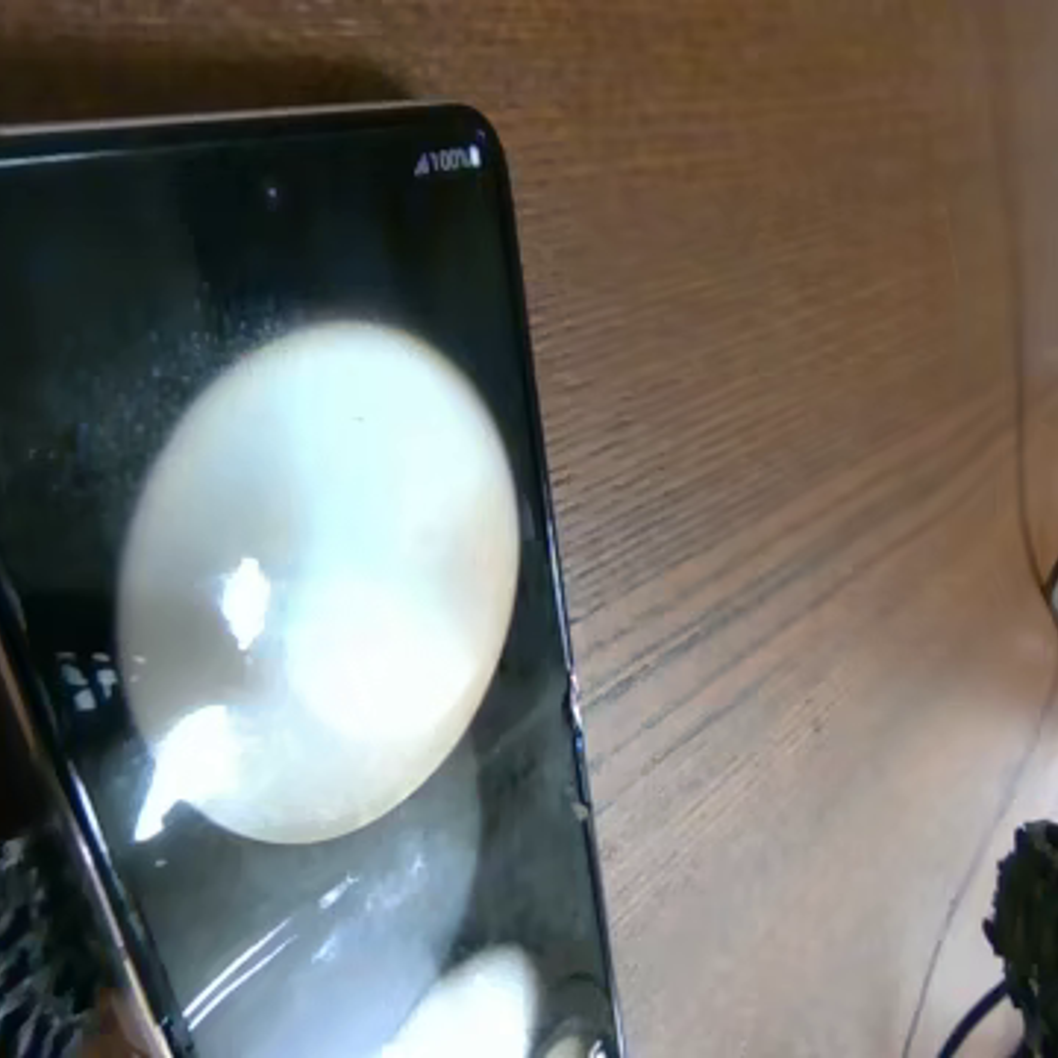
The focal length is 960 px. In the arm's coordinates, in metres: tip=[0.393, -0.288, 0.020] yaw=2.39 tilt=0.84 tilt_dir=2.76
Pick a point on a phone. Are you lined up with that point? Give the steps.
Phone: pixel (195, 327)
Where the gripper would land if lowered vertically: (401, 785)
Error right in the picture ≈ -0.023 m
Error up in the picture ≈ 0.052 m
Picture right, in the arm's axes = (cos(yaw), sin(yaw)) = (cos(2.39), sin(2.39)) = (-0.731, 0.683)
Picture up, in the arm's axes = (-sin(yaw), cos(yaw)) = (-0.683, -0.731)
Move = error right × picture right + error up × picture up = -0.023 × (-0.731, 0.683) + 0.052 × (-0.683, -0.731) = (-0.019, -0.054) m
Target = tip + move = (0.393, -0.288) + (-0.019, -0.054) = (0.374, -0.342) m
Distance to move = √((-0.019)² + (-0.054)²) = 0.057 m
Lined up (within 0.02 m)? 0.057 ≥ 0.02, so no
